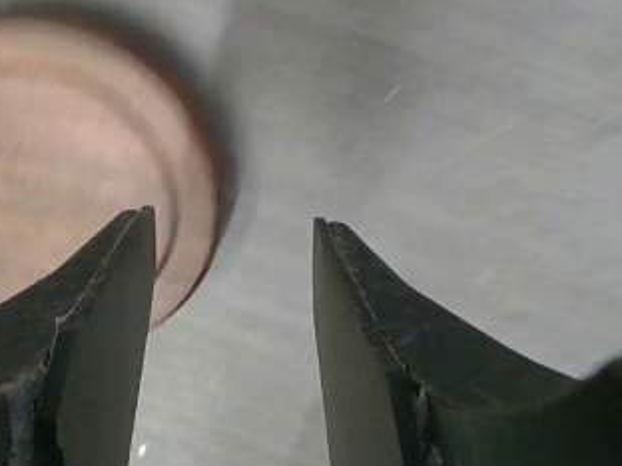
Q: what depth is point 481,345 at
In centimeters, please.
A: ~9.0cm.
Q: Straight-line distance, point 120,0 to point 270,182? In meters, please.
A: ~0.057m.
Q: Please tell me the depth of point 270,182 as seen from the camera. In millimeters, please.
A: ~194mm.
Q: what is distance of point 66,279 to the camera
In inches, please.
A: ~4.2in.
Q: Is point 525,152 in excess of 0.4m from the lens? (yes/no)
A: No.
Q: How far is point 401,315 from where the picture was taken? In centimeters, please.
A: ~9.8cm.
